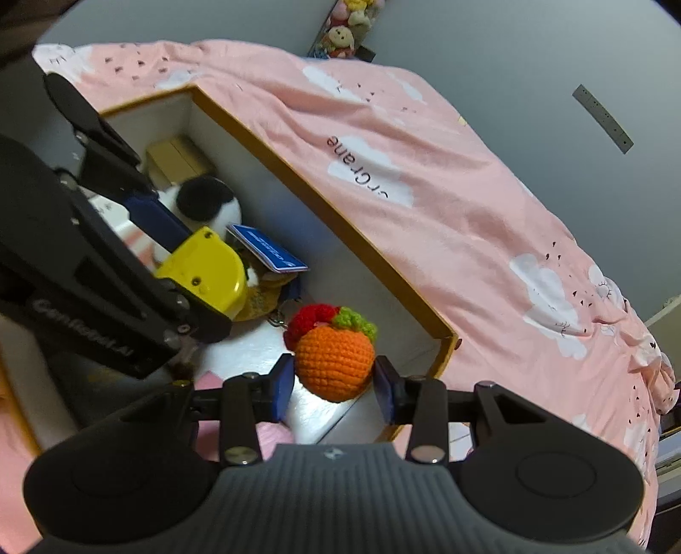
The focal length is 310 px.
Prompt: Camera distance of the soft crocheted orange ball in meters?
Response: 0.124 m from the camera.

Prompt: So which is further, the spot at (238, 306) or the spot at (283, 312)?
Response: My answer is the spot at (283, 312).

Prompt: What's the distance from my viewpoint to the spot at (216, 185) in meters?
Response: Looks like 0.201 m.

